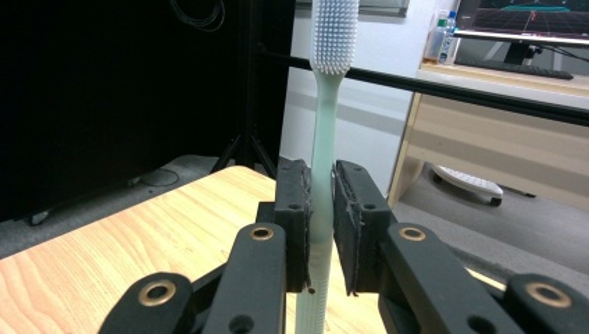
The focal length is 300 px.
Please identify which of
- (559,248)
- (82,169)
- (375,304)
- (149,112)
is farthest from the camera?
(559,248)

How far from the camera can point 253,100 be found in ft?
4.959

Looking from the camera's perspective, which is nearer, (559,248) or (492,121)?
(492,121)

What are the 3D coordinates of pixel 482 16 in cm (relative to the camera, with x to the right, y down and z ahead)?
(92.9, -74.2, 147.5)

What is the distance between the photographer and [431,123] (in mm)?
1369

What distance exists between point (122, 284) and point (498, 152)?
140.8 cm

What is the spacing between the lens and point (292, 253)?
7.8cm

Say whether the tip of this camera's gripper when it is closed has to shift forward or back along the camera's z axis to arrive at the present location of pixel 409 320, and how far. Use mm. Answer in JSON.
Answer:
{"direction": "back", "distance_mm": 49}

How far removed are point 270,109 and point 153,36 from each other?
0.652 metres

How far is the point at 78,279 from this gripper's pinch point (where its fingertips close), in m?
0.331

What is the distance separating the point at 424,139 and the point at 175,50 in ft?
3.959

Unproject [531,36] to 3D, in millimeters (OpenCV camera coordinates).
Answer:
(1106, -605, 1397)

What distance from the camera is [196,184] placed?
51.0 cm

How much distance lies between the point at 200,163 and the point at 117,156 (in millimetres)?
730

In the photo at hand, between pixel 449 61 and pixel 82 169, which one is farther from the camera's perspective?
pixel 449 61

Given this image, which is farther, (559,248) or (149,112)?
(559,248)

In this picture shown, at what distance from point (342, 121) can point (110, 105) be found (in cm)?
106.3

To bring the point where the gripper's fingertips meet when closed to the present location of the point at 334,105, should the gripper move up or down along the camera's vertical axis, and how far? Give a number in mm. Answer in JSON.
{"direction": "up", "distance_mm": 27}

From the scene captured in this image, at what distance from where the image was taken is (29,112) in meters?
1.009

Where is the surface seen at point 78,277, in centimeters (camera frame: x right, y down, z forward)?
(-22.8, 11.7, 31.7)

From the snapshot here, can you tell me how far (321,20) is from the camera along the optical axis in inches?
3.53

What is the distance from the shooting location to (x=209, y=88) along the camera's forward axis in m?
1.534

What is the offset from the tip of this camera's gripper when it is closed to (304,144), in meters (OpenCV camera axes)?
(0.055, -0.139, 1.644)

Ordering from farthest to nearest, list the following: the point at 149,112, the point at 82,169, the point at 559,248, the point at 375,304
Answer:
the point at 559,248 > the point at 149,112 > the point at 82,169 > the point at 375,304

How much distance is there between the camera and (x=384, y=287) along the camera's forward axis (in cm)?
7.4

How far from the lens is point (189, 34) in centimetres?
137.4

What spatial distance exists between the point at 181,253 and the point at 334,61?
33.6cm
